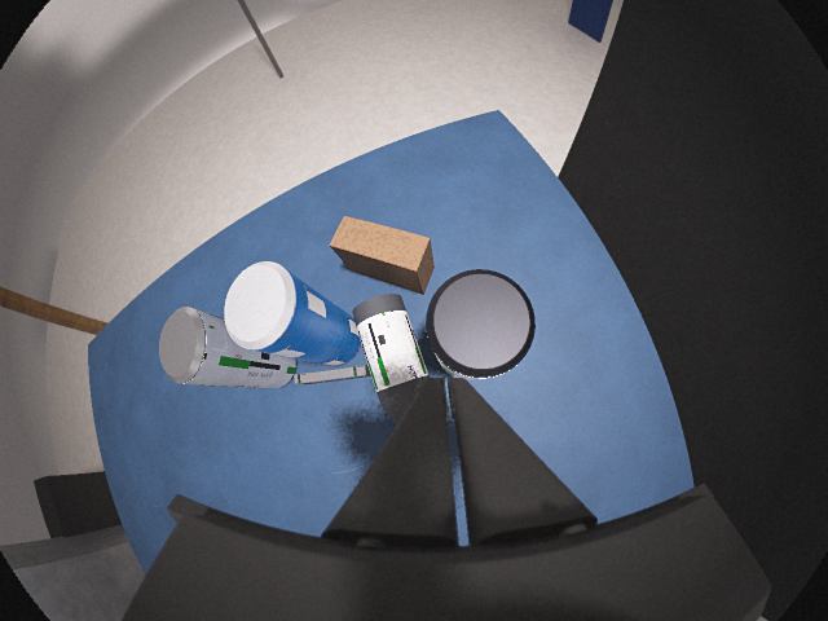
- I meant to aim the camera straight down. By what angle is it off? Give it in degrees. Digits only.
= 15
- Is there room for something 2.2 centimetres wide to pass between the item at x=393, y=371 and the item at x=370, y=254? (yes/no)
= no
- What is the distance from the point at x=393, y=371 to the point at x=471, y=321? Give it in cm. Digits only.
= 10.5
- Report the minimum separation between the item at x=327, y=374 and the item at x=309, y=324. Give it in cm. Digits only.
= 0.5
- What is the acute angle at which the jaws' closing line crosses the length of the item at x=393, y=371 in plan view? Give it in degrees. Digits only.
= 70
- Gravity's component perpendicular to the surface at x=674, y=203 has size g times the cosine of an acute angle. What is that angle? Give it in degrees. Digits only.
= 90
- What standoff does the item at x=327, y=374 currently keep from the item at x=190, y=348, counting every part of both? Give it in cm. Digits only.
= 1.0
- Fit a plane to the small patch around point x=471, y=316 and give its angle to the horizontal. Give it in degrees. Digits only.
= 0
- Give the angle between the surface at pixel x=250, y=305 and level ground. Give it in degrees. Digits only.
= 0
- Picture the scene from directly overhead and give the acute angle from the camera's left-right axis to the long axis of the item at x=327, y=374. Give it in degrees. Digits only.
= 9
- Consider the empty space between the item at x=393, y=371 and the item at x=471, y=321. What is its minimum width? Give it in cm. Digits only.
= 1.2
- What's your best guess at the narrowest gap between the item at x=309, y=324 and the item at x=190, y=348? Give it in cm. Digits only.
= 1.9
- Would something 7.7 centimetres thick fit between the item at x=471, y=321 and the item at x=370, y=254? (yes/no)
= no
